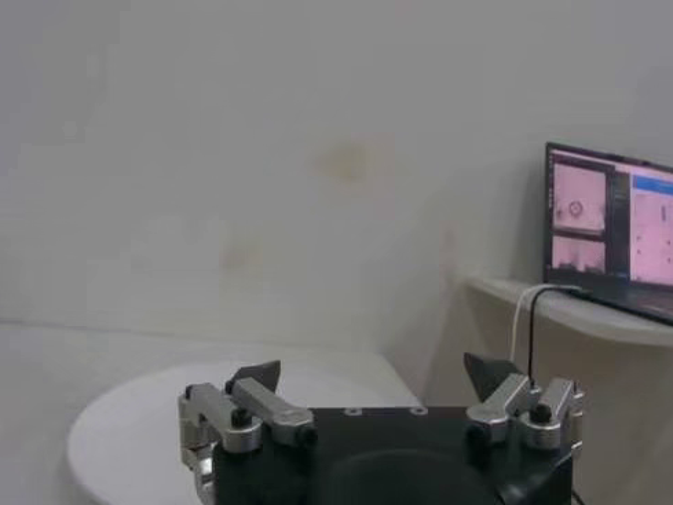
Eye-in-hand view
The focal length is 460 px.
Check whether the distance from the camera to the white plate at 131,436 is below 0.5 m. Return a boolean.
true
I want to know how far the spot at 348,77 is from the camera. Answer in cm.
75.6 cm
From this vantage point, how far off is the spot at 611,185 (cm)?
81.2 cm
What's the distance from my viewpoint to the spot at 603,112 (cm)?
84.8 cm
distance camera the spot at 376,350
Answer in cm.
81.1 cm
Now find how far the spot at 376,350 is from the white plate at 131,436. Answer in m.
0.476 m
